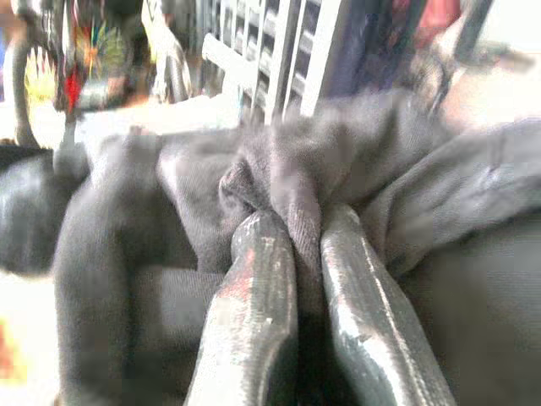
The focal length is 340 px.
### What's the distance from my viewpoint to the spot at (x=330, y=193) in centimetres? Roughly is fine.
10

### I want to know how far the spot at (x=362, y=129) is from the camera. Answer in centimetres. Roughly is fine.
11

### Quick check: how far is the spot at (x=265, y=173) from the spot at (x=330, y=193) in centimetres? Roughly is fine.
2

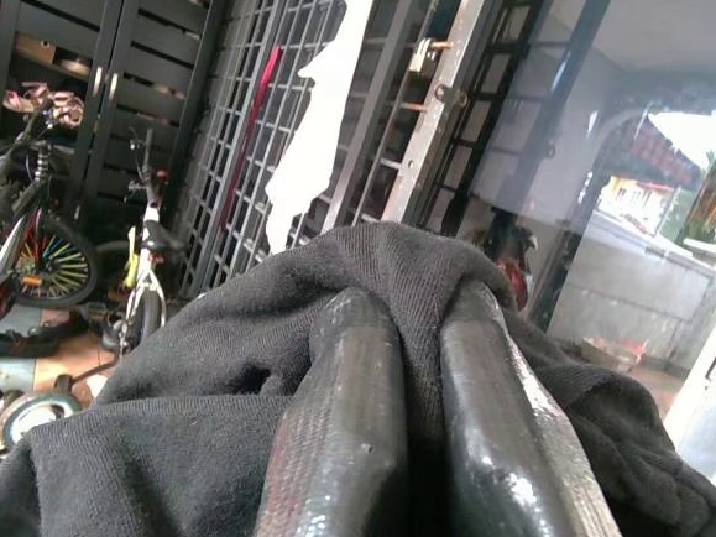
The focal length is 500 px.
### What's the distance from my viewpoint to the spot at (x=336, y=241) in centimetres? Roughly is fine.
11

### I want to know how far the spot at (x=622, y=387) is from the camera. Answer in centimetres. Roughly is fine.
11

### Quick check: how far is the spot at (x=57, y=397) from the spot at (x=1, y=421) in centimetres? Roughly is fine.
12

